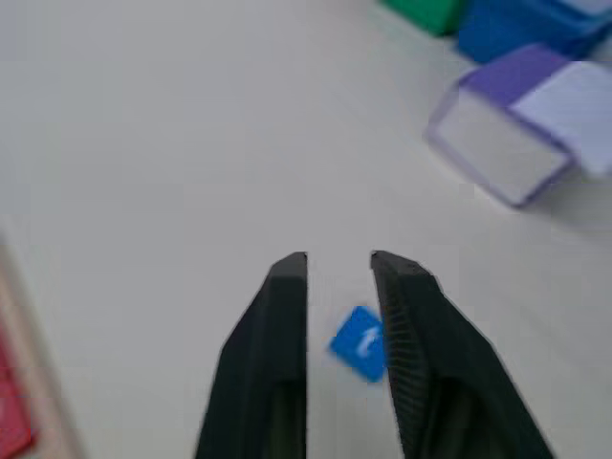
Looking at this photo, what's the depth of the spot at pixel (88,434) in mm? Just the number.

162

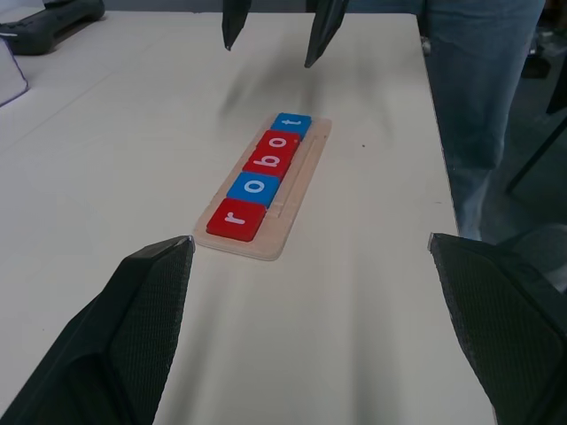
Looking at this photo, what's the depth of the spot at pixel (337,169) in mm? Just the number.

297

